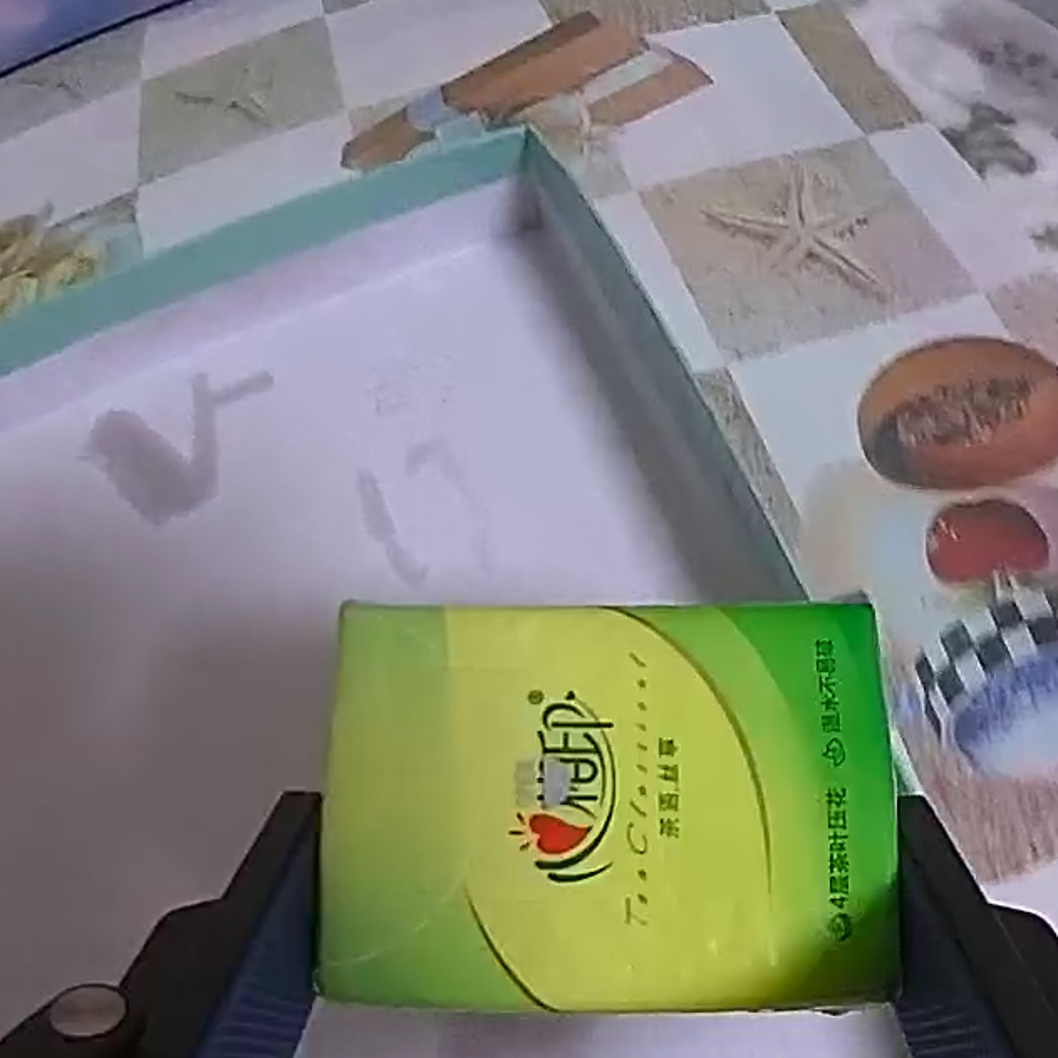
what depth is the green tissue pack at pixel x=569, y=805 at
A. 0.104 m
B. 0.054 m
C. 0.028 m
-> A.
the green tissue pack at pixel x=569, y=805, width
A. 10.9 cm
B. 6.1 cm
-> B.
